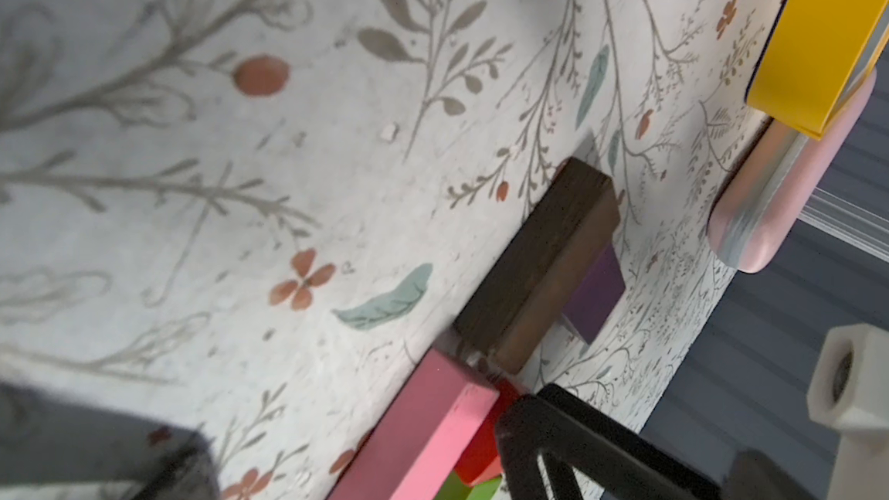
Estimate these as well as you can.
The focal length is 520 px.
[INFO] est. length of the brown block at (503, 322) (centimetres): 5.9
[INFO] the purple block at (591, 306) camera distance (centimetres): 19.5
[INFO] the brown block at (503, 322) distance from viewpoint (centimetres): 14.4
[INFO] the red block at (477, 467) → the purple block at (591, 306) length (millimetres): 68
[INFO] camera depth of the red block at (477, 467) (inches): 6.2
